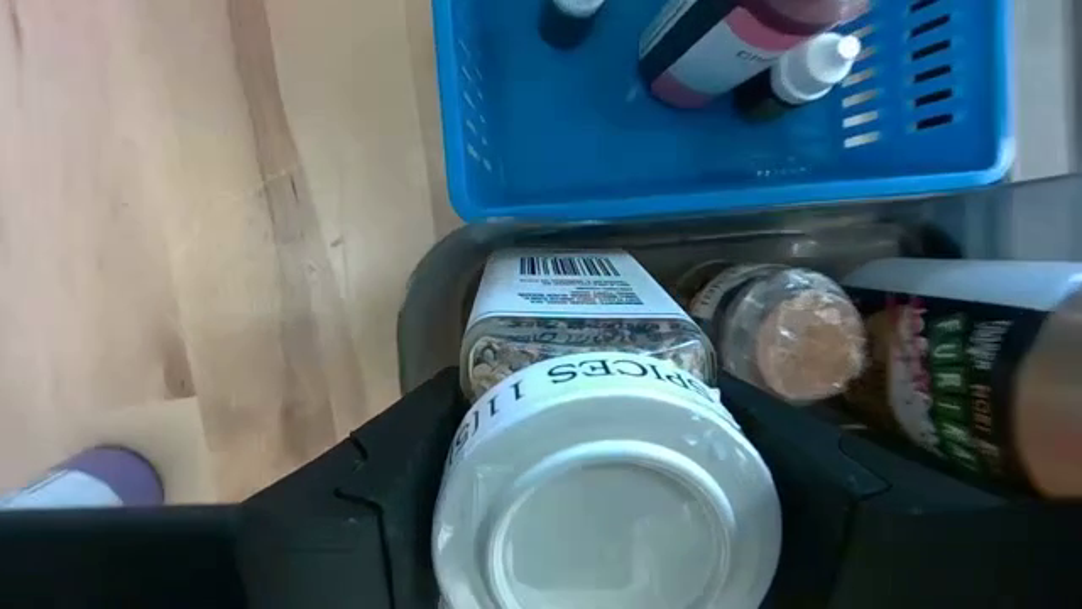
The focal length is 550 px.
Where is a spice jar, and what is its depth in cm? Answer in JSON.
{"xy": [582, 366], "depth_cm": 7.0}
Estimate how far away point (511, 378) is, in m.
0.07
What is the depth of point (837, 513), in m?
0.06
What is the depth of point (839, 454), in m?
0.07
